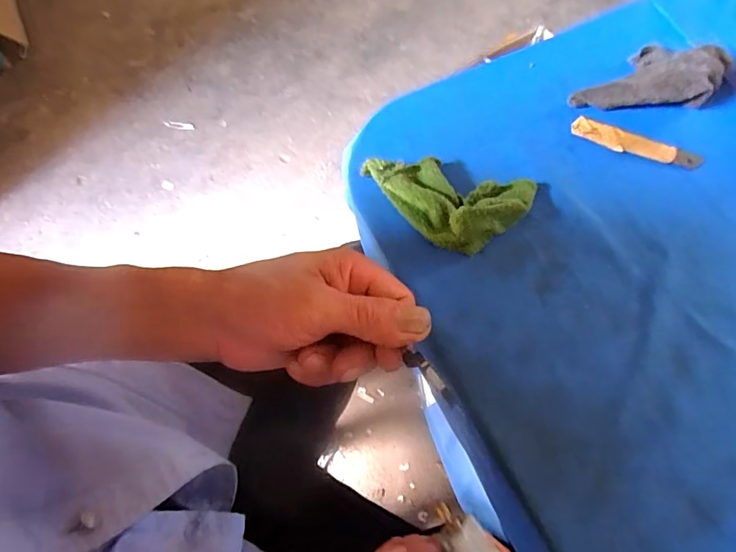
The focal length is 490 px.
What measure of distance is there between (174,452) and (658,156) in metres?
0.474

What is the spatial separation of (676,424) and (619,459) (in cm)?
5.0

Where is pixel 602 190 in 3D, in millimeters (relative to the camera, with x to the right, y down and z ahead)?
(205, -75, 429)

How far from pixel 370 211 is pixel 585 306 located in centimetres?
19.4

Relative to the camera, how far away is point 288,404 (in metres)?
0.828

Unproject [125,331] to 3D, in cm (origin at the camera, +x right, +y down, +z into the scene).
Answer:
(-14.6, 3.4, 29.7)

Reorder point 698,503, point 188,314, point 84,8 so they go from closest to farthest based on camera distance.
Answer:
point 188,314, point 698,503, point 84,8

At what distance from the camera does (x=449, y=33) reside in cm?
137.8

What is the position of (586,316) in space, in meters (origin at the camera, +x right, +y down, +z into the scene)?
(0.169, 0.031, 0.381)

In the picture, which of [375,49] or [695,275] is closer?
[695,275]

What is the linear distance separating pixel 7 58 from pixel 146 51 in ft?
1.193

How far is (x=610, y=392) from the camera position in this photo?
354 mm

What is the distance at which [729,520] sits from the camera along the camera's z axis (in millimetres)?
313

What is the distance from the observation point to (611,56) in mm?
489

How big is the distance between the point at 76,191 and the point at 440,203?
3.930 ft

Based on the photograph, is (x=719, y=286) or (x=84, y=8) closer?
(x=719, y=286)

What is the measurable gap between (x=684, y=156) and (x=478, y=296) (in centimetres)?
23.7

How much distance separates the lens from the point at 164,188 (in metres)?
1.283

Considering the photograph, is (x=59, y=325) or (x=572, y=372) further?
(x=572, y=372)

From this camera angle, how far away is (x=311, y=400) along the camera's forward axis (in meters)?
0.831

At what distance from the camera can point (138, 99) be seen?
136.4 cm

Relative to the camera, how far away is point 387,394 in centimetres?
99.4

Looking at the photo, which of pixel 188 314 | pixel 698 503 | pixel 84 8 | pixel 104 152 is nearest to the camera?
pixel 188 314
